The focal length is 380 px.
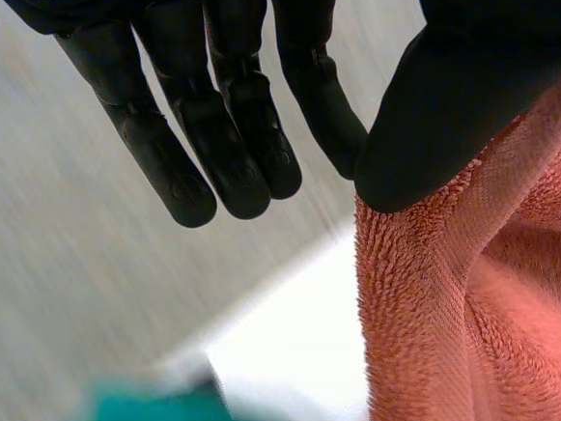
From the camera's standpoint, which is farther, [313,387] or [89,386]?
[89,386]

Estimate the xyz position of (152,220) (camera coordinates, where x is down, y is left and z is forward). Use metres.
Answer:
(0.013, 0.165, 0.491)

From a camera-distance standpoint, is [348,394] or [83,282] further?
[83,282]

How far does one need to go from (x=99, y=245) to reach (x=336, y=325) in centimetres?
30.4

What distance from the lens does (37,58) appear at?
0.43 metres

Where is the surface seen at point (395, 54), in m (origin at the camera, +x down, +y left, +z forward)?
(-0.261, -0.192, 0.634)

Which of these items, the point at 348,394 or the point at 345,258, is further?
the point at 345,258

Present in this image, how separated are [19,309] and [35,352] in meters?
0.06

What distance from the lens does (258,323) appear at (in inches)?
21.35

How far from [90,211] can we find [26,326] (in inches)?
5.94

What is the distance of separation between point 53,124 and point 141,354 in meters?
0.30

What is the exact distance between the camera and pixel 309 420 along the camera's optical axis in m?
0.34

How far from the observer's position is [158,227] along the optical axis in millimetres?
495

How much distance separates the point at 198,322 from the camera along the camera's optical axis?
52.4 cm

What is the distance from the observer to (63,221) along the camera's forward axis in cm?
45.1

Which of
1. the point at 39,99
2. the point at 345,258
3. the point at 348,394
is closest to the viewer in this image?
the point at 348,394

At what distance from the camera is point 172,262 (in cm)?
50.4

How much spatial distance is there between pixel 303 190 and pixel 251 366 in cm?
26.1

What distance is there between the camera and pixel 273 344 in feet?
1.57

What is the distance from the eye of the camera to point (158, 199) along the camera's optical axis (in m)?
0.49

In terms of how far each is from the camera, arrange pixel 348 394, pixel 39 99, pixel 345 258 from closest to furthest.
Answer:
1. pixel 348 394
2. pixel 39 99
3. pixel 345 258

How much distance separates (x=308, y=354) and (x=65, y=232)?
32.0 centimetres

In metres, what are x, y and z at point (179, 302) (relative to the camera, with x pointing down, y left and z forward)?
(0.125, 0.137, 0.511)
